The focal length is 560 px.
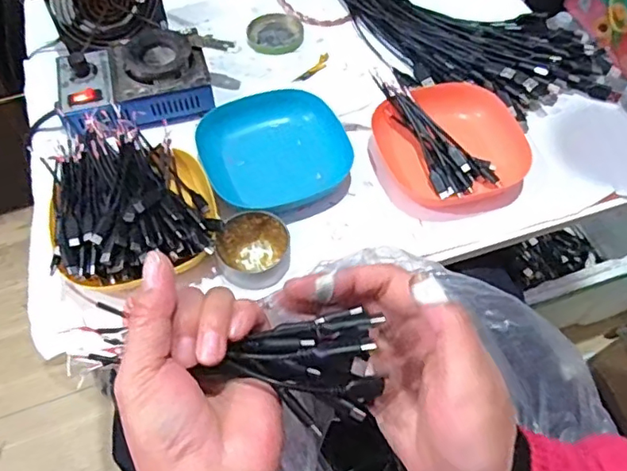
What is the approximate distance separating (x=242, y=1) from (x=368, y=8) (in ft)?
0.53

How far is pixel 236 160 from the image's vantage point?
1.809 ft

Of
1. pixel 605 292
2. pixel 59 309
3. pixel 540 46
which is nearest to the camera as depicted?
pixel 59 309

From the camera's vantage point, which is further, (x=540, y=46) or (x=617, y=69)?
(x=617, y=69)

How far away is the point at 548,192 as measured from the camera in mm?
535

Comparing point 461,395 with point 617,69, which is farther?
point 617,69

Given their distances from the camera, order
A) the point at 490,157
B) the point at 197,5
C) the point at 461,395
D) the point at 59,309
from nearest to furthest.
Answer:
1. the point at 461,395
2. the point at 59,309
3. the point at 490,157
4. the point at 197,5

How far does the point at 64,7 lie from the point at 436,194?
1.455 feet

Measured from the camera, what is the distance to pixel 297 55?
64.3cm

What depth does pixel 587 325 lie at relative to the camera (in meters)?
0.95

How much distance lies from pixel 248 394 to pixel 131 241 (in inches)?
8.04

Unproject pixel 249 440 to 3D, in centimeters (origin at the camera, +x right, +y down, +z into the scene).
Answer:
(-2.9, 9.3, 26.0)

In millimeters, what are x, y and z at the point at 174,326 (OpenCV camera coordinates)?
(-67, 44, 272)

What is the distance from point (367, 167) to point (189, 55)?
215 millimetres

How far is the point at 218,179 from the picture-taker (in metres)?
0.54

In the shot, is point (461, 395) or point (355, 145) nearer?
point (461, 395)

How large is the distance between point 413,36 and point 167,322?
1.651 ft

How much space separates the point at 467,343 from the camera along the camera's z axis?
0.27 m

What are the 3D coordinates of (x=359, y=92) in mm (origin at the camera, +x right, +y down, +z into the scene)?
(50, -155, 607)

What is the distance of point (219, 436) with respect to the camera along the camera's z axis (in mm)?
257

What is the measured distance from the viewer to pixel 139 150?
1.651ft

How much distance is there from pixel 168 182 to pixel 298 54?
0.23m

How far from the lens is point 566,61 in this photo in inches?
23.92
